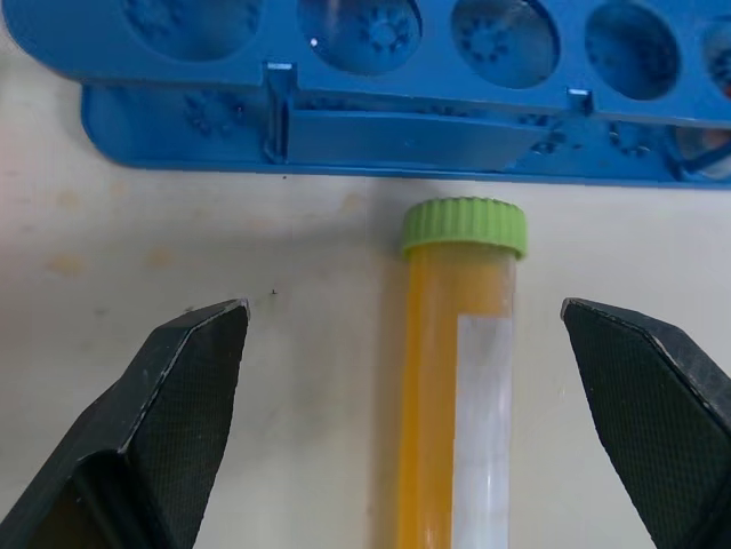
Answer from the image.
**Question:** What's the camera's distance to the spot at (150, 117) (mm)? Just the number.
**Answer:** 125

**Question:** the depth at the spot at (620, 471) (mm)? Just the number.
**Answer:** 80

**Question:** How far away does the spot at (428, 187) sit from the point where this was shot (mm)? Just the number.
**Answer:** 147

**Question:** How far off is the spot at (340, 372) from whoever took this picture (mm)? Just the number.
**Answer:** 131

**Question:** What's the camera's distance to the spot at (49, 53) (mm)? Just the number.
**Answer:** 87

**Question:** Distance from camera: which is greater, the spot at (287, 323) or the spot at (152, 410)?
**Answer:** spot at (287, 323)

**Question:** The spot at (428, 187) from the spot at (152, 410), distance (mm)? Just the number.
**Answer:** 110

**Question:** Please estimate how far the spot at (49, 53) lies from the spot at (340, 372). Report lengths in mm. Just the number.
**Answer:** 100

